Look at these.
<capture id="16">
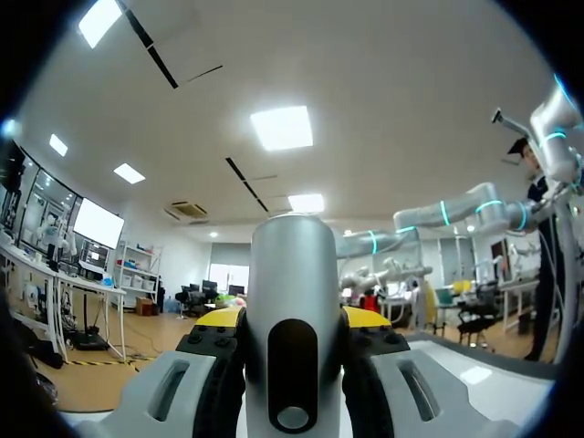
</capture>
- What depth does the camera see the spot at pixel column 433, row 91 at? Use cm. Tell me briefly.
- Around 119cm.
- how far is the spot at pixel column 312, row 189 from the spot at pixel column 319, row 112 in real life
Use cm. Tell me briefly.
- I get 154cm.
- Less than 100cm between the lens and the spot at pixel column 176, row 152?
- no
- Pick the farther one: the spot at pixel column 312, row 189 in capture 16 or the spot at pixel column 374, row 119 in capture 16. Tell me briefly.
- The spot at pixel column 312, row 189 in capture 16 is the farther one.
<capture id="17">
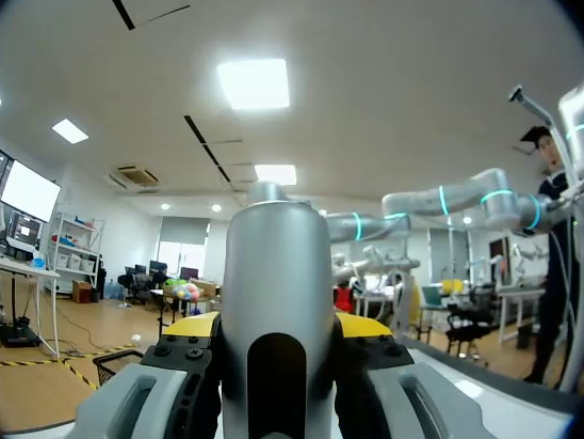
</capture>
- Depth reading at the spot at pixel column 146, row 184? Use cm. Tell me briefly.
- Roughly 388cm.
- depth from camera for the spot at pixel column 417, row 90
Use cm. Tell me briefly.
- About 168cm.
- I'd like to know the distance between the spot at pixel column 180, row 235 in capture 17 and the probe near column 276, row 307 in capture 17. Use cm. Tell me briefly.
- About 580cm.
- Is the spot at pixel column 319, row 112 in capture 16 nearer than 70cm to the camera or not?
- no
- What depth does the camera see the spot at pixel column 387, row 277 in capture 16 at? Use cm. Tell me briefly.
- It's 152cm away.
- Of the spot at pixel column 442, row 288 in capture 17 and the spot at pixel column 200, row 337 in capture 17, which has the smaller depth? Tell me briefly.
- The nearer one is the spot at pixel column 200, row 337 in capture 17.
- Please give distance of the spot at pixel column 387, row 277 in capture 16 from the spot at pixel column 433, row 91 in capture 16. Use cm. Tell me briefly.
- Looks like 192cm.
